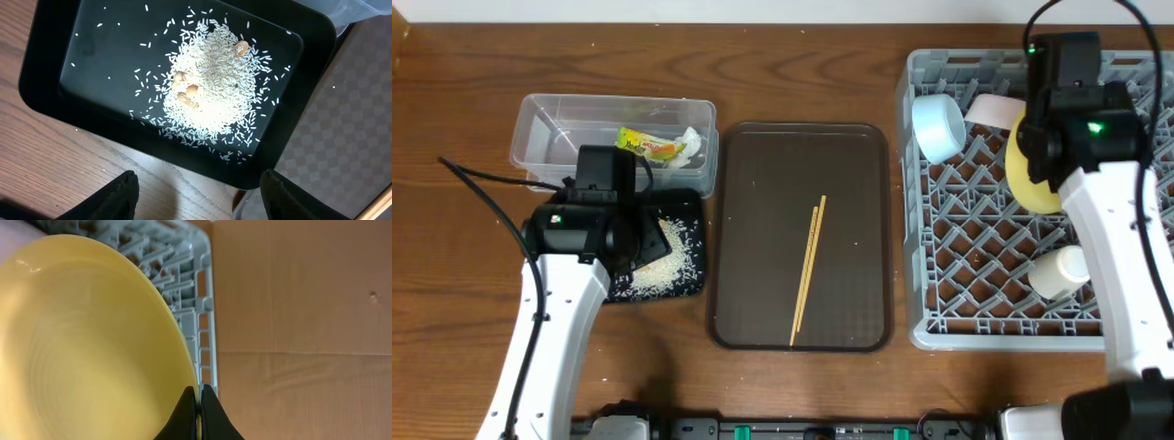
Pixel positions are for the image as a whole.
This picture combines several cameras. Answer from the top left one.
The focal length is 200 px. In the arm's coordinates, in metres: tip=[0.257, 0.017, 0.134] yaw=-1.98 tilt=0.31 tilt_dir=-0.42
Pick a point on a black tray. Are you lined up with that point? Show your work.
Black tray: at (55, 67)
Spot straight below the gripper: (196, 121)
Error right in the picture ≈ -0.158 m
Error up in the picture ≈ 0.060 m
Picture right, in the arm's axes = (cos(yaw), sin(yaw)) = (cos(-1.98), sin(-1.98)) = (-0.398, -0.917)
Picture up, in the arm's axes = (-sin(yaw), cos(yaw)) = (0.917, -0.398)
Move = error right · picture right + error up · picture up = -0.158 · (-0.398, -0.917) + 0.060 · (0.917, -0.398) = (0.118, 0.121) m
Goal = tip + move = (0.257, 0.017) + (0.118, 0.121) = (0.375, 0.138) m
Length of the move = √(0.118² + 0.121²) = 0.169 m
Lined up (within 0.02 m)? 0.169 ≥ 0.02, so no
